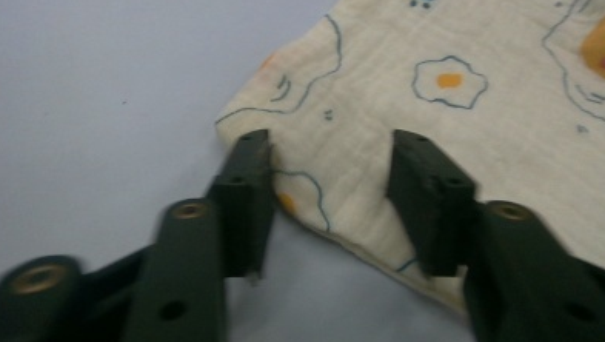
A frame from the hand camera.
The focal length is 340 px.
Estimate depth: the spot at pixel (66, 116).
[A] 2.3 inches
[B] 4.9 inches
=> B
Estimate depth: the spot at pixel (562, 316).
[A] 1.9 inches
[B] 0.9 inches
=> A
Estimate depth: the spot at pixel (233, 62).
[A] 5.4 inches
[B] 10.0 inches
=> A
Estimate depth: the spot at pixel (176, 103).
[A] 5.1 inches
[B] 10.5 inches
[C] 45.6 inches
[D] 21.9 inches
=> A
